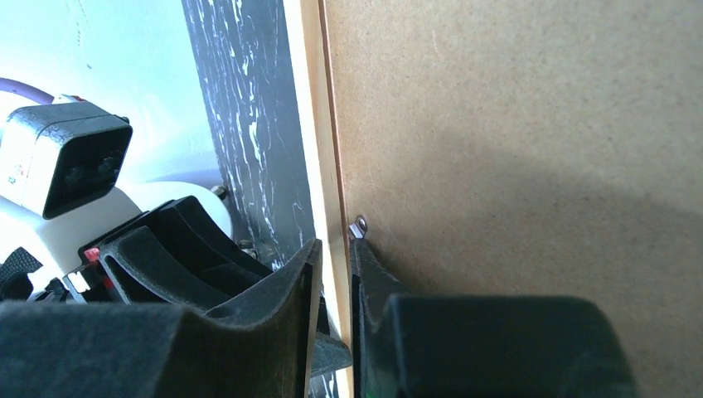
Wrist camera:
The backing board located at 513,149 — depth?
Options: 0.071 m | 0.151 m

0.071 m

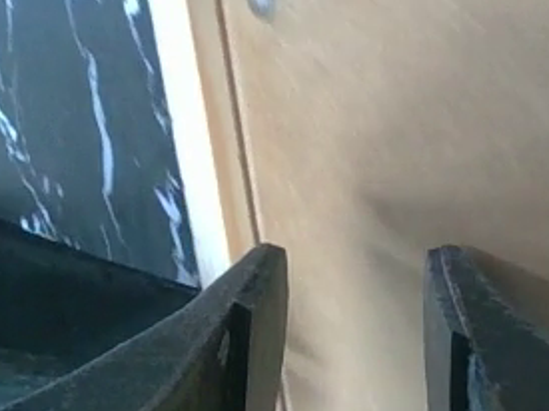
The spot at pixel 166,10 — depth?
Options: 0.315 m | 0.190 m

0.190 m

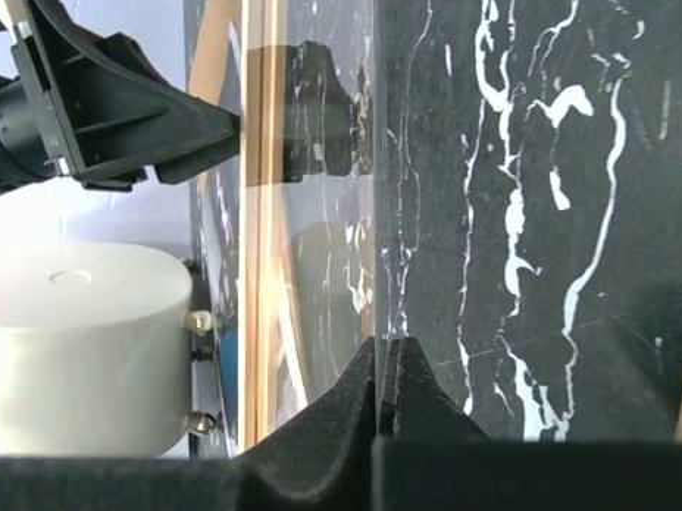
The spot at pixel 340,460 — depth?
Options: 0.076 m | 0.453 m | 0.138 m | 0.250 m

0.076 m

